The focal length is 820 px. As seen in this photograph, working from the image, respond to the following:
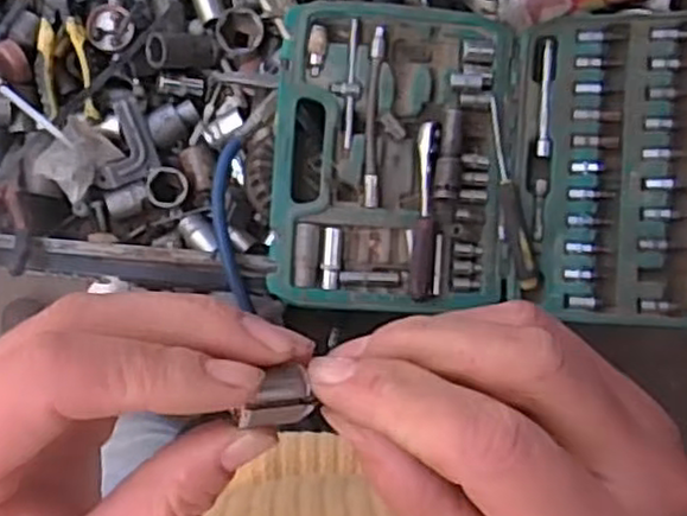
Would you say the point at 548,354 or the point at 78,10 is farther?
the point at 78,10

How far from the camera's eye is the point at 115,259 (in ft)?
2.228

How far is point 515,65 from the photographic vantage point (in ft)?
2.260

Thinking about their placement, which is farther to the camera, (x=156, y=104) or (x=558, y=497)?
(x=156, y=104)

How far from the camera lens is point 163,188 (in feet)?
2.317

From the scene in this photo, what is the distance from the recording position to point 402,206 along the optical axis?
68.7 centimetres

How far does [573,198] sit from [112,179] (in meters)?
0.388

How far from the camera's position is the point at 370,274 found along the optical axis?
2.218ft

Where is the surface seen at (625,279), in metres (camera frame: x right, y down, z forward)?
(0.224, 0.017, 0.661)

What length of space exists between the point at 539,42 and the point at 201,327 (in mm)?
569

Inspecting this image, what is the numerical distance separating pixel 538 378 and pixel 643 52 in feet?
1.833

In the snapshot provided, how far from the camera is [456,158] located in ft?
2.196

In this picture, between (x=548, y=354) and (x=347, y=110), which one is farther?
(x=347, y=110)

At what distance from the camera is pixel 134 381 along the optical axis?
0.175 meters

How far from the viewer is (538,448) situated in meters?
0.174

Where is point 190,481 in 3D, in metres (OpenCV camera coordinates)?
(-0.037, 0.053, 0.194)

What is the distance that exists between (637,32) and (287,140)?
0.967 ft

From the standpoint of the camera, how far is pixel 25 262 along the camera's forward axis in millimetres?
645

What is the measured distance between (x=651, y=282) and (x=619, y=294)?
26mm

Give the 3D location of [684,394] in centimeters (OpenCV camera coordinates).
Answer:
(57.8, 23.3, 141.7)

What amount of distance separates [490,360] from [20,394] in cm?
10.2
